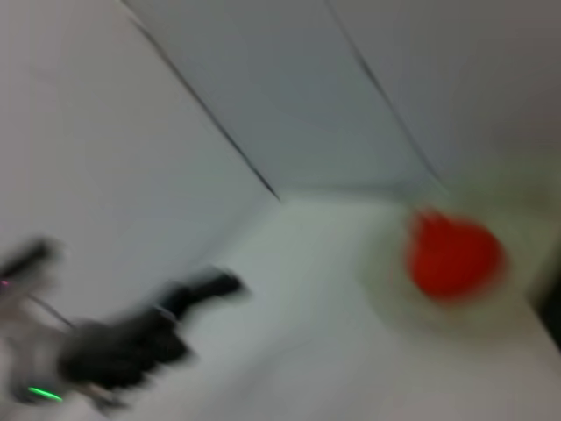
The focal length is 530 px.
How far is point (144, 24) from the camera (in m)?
0.856
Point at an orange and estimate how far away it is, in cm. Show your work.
Position in the image: (453, 256)
Edges: (444, 300), (465, 219)
Apparent span = √((465 - 444)² + (300 - 219)²) = 84 px
Physical span ≈ 7.5 cm
Distance = focal length × physical span / apparent span = 530 × 7.5 / 84 = 47.3 cm
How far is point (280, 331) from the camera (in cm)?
60.6
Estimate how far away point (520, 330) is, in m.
0.410
